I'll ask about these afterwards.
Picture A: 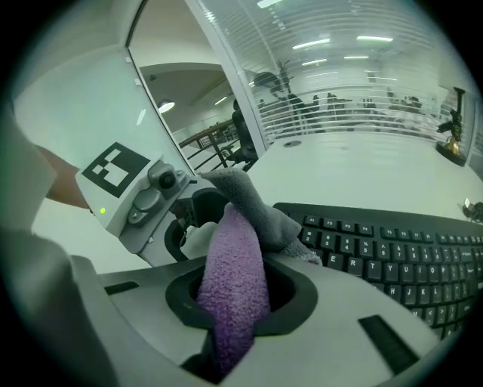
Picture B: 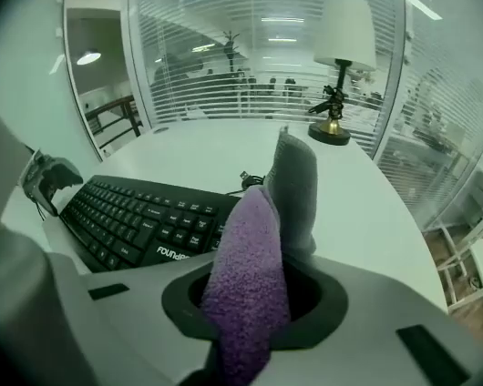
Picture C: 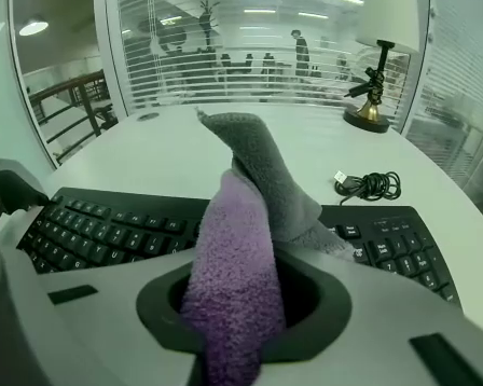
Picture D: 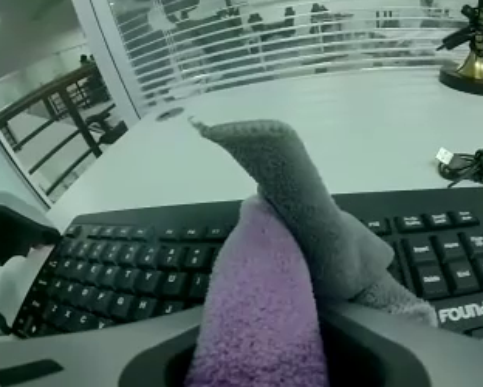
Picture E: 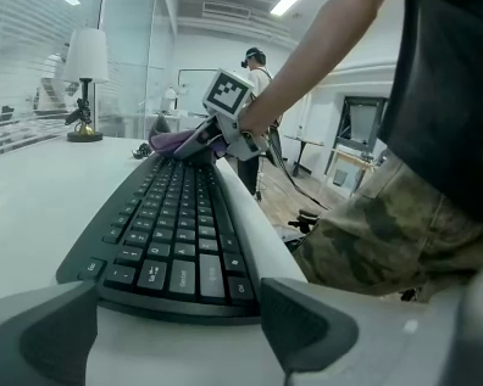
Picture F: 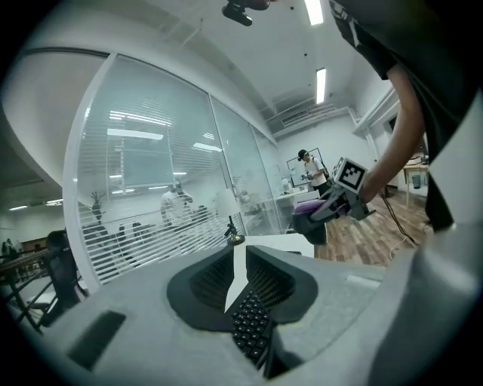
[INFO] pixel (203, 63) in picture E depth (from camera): 333.6 centimeters.
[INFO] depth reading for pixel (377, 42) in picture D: 39.3 centimeters.
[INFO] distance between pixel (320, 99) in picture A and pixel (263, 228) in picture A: 51.7 centimeters.
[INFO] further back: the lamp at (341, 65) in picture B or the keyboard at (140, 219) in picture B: The lamp.
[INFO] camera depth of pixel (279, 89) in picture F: 227.9 centimeters.
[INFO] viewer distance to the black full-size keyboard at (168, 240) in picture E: 13.3 centimeters.
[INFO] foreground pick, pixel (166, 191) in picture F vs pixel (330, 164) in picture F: Pixel (166, 191) in picture F.
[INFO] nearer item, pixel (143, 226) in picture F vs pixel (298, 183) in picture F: Pixel (143, 226) in picture F.
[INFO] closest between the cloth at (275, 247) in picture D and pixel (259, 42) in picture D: The cloth at (275, 247) in picture D.
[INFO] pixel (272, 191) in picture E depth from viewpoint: 269.2 centimeters.
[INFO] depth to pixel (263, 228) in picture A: 9.5 centimeters.
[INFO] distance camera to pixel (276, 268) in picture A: 7.0 centimeters.
